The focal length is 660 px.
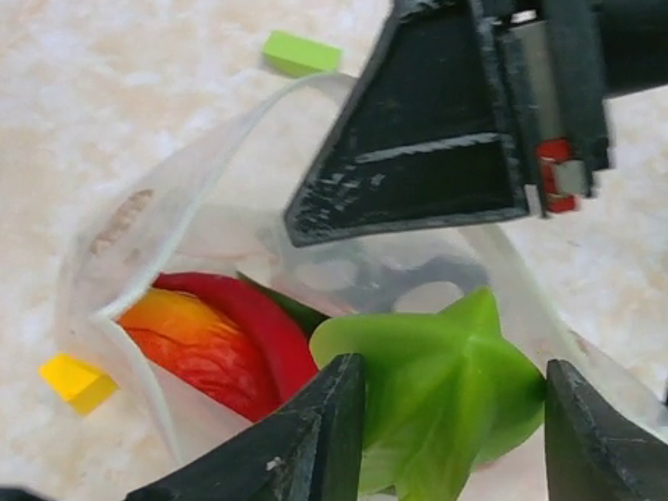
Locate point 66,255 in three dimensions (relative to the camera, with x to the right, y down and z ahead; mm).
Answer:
(-158, 4, 428)

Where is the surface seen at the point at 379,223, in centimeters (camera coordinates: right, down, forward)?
(1.5, -0.8, 20.6)

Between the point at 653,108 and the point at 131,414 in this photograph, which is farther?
the point at 653,108

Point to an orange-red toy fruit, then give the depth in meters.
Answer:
(183, 357), 0.330 meters

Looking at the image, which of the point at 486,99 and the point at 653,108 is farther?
the point at 653,108

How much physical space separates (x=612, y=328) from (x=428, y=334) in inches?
11.67

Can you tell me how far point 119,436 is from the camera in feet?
1.206

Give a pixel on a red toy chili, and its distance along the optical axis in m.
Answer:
[251, 323], 0.326 m

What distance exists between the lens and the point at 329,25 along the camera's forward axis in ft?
1.757

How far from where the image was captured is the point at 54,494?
35.4cm

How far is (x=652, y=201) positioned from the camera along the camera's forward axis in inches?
17.51

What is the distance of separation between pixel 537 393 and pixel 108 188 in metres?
0.373

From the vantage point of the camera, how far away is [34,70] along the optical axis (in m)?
0.507

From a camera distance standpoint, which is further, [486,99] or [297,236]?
[297,236]

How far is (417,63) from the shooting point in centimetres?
18.2

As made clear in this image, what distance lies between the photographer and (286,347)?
31.4 cm

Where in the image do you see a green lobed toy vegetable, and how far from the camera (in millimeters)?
(422,361), 139 millimeters

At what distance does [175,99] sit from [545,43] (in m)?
0.377

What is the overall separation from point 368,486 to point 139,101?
39.8cm

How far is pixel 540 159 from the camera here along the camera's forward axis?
16.6cm
